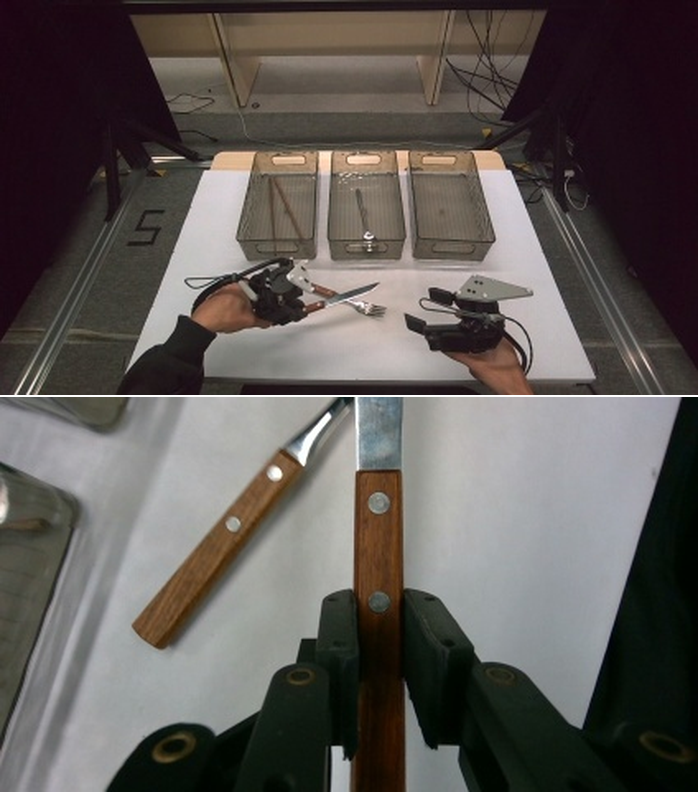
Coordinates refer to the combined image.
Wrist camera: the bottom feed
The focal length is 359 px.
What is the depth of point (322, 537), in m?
0.157
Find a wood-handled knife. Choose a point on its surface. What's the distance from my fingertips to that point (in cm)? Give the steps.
Where the fingertips would meet: at (379, 618), depth ≈ 11.4 cm
Wood-handled knife: at (379, 562), depth ≈ 8.9 cm
Forward = object depth - fingertip depth = 8.9 - 11.4 = -2.5 cm
Right of the fingertips ≈ -0.2 cm
Down from the fingertips ≈ -1.5 cm
Total distance = sqrt(forward^2 + right^2 + down^2) = sqrt((-2.5)^2 + (-0.2)^2 + (-1.5)^2) = 2.9 cm
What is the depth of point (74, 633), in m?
0.158
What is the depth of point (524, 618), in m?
0.153
